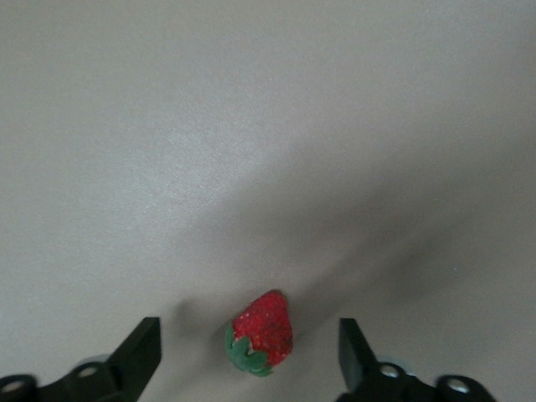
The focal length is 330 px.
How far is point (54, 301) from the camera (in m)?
0.17
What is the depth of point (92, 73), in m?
0.17
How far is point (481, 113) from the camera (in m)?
0.16
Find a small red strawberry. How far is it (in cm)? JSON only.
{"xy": [260, 334], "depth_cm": 15.0}
